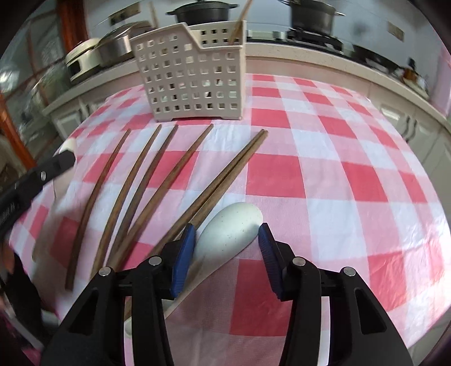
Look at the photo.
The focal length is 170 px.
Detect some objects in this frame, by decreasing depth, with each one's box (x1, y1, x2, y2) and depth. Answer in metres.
1. brown wooden chopstick: [124, 130, 268, 320]; 0.185 m
2. white plastic basket: [131, 21, 246, 121]; 0.184 m
3. brown wooden chopstick: [108, 124, 213, 270]; 0.117 m

